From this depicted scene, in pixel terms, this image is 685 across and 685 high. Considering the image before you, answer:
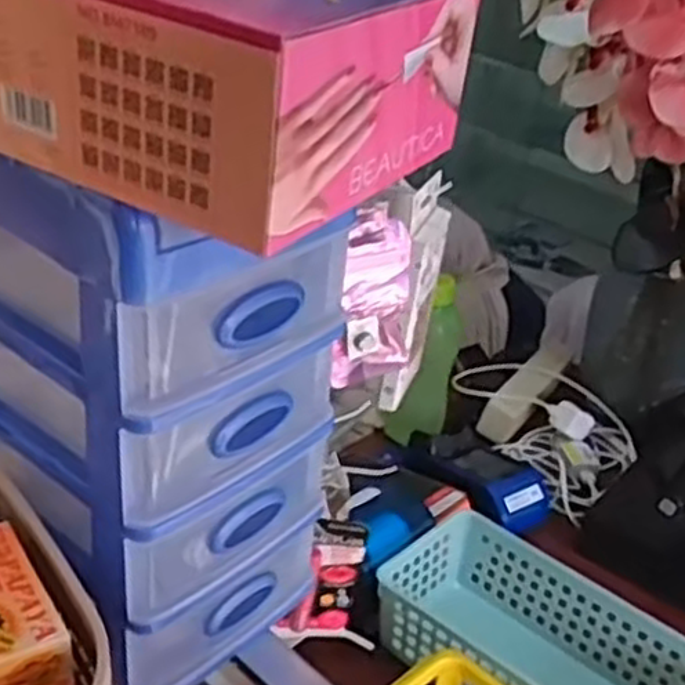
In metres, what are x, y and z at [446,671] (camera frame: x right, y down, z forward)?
(0.082, 0.259, 0.729)

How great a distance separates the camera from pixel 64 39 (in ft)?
0.994

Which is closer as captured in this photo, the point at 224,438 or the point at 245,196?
the point at 245,196

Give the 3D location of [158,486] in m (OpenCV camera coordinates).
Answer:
(-0.077, 0.061, 0.398)

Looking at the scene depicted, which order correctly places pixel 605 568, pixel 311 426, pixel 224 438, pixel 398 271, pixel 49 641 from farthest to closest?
1. pixel 605 568
2. pixel 398 271
3. pixel 311 426
4. pixel 224 438
5. pixel 49 641

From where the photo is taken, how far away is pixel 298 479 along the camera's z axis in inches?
19.61

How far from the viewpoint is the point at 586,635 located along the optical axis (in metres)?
0.807

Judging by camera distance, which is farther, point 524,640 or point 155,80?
point 524,640

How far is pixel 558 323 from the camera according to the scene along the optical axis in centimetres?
154.5

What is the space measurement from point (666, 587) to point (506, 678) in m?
0.255

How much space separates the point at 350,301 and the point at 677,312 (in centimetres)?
64.0

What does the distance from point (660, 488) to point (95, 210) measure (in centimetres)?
70.5

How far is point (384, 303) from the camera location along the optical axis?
1.829 ft

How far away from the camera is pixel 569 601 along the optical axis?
2.663ft

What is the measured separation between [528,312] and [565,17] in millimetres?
1068

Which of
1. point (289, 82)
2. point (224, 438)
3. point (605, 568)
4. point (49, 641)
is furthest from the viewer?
point (605, 568)

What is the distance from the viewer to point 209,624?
1.552 feet

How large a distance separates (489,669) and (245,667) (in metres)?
0.303

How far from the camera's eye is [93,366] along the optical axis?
376 millimetres

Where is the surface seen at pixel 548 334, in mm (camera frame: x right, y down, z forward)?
(342, -10, 1561)

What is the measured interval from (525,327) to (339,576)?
4.556 feet

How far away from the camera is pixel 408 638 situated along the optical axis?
78.6cm

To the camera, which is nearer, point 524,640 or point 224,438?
point 224,438
